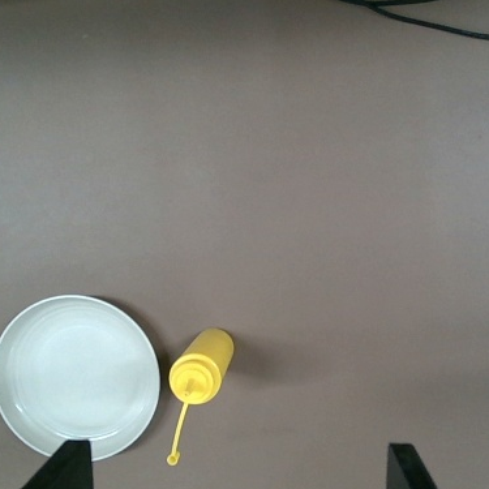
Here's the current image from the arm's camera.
The yellow squeeze bottle within 10cm of the fingers' ends?
no
